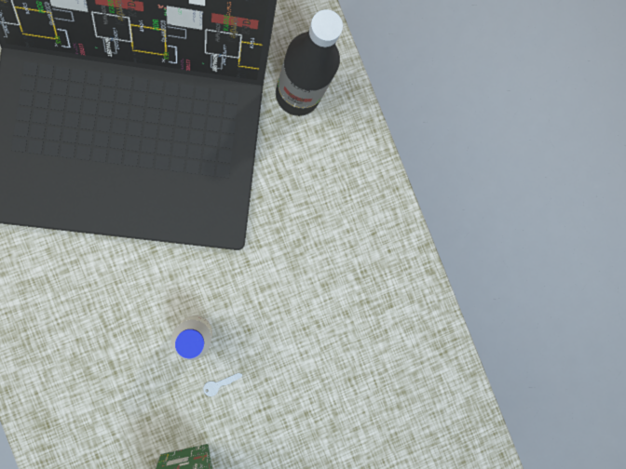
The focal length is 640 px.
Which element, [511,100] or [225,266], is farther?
[511,100]

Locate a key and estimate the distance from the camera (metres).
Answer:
(218, 384), 0.795 metres

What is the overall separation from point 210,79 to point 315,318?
1.094 ft

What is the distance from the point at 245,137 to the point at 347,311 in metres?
0.259

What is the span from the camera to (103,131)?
0.786 metres

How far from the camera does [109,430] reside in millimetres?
776

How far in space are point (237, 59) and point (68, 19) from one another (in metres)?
0.196

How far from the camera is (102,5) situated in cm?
70.6

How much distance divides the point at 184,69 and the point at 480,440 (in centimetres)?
61.2

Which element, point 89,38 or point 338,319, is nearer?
point 89,38

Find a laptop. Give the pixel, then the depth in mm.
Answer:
(127, 117), 790 mm

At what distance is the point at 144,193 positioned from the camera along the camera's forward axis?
0.788m

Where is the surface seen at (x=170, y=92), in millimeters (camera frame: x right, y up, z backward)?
(-178, 178, -800)

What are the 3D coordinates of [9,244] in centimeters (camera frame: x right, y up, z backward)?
(-36.9, -1.2, -77.3)

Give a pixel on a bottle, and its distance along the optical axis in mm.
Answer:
(192, 338), 667 mm

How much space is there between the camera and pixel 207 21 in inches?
28.45

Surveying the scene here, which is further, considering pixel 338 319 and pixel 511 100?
pixel 511 100

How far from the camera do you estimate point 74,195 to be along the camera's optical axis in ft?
2.546

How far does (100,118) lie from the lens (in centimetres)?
78.5

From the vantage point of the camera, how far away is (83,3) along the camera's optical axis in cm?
70.5
